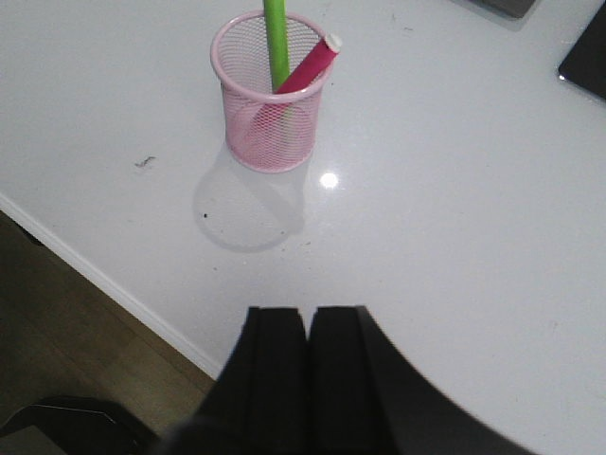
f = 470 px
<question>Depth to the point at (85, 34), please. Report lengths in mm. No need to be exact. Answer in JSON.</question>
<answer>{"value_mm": 469}</answer>
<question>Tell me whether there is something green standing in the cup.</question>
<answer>Yes, a green stick-like object is standing in the cup.</answer>
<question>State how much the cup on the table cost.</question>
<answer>I can't tell what the cup cost from a photo.</answer>
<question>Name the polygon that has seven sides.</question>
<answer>A heptagon</answer>
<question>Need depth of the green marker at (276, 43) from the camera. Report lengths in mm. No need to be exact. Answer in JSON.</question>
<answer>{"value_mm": 354}</answer>
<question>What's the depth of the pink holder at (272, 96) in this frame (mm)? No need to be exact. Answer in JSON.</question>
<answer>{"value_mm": 322}</answer>
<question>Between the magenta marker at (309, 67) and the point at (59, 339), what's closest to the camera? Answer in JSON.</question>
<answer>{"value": "magenta marker at (309, 67)"}</answer>
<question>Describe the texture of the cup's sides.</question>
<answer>A fine mesh with tiny holes</answer>
